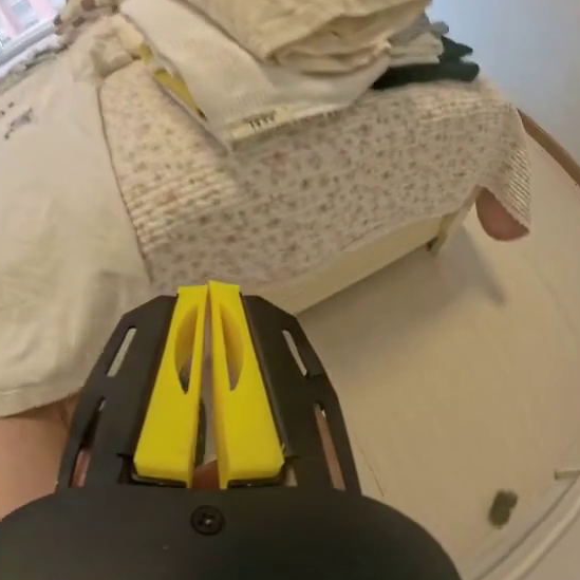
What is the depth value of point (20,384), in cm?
roughly 21.7 centimetres
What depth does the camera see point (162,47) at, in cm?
roughly 20.3 centimetres
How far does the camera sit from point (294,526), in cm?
roughly 4.5 centimetres
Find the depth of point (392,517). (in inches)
roughly 2.0 inches
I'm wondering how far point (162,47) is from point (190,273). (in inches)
roughly 9.8 inches
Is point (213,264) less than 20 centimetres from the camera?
no
